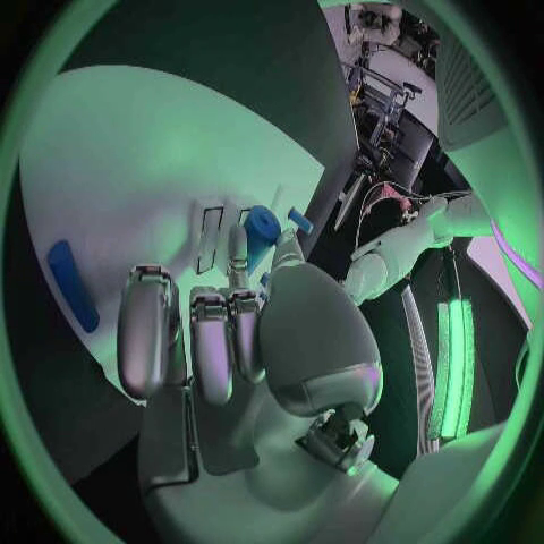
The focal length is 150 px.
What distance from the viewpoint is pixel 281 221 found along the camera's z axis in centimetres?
24.5

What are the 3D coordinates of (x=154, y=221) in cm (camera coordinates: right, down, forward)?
(-7.9, -2.8, 8.6)

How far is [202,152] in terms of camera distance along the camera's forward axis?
8.8 cm

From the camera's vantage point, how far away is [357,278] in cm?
31.8

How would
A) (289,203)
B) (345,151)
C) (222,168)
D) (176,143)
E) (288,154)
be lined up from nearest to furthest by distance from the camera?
(176,143) → (222,168) → (288,154) → (289,203) → (345,151)

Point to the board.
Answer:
(136, 170)

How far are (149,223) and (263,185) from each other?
0.121 meters

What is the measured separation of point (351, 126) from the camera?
0.282 m

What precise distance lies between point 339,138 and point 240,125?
28.3 cm

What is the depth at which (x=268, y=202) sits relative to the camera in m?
0.186

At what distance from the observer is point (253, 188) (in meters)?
0.152

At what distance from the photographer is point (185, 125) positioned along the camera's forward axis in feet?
0.223

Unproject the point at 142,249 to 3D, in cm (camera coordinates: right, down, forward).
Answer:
(-9.1, -1.2, 8.7)

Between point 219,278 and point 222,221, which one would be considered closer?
point 222,221

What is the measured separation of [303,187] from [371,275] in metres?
0.233

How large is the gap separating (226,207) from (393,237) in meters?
0.439

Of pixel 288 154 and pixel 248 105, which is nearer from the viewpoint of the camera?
pixel 248 105

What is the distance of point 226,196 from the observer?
129mm

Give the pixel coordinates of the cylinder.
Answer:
(262, 232)
